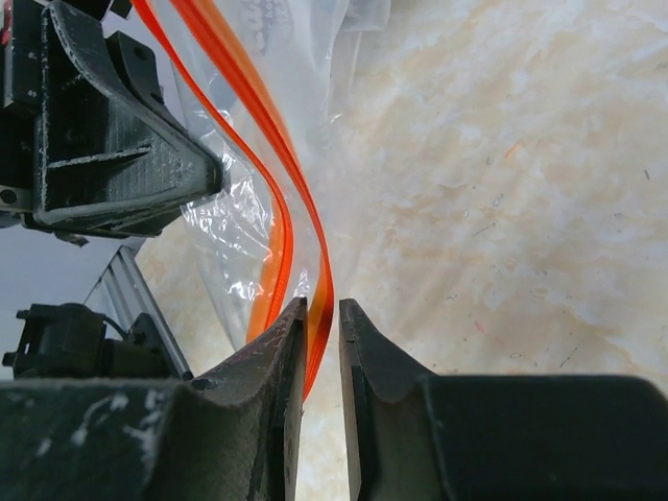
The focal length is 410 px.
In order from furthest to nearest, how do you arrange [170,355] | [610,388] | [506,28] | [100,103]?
[170,355]
[506,28]
[100,103]
[610,388]

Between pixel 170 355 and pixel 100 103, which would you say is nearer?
pixel 100 103

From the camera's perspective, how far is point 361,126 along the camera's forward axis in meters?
0.44

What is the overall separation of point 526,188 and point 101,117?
0.27 metres

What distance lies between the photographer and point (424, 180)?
360mm

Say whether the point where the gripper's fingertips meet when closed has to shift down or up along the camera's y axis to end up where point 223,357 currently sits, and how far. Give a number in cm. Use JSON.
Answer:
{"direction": "down", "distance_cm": 9.0}

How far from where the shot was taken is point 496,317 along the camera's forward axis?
27.5 cm

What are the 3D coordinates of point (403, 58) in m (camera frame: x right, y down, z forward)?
(0.075, -0.211, 0.440)

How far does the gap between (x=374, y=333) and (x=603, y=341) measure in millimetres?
190

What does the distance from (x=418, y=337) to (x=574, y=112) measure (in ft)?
0.66

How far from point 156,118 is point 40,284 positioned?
67.2 centimetres

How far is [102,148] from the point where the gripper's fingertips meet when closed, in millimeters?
119

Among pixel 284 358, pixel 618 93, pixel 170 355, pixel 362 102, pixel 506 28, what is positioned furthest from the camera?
pixel 170 355

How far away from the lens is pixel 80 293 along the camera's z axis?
2.376 feet

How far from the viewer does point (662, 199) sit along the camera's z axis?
9.49 inches

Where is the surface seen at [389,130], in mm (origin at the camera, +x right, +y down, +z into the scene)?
(56, -124, 411)

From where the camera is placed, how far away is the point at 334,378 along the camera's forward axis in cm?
33.8

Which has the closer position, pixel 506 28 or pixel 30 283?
pixel 506 28

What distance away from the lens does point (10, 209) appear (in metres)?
0.17

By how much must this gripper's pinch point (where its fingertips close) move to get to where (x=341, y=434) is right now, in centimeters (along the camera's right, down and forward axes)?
(1.0, 11.9, 16.4)

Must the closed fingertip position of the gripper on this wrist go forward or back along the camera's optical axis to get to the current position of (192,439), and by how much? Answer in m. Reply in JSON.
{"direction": "back", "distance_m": 0.111}

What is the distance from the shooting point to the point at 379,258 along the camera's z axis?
35.7cm

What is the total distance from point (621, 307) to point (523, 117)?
16.5 cm

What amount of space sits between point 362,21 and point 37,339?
1.688 ft

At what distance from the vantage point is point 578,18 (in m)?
0.32

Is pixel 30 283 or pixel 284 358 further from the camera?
pixel 30 283

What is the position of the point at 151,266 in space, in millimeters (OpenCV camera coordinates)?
(-279, 20, 625)
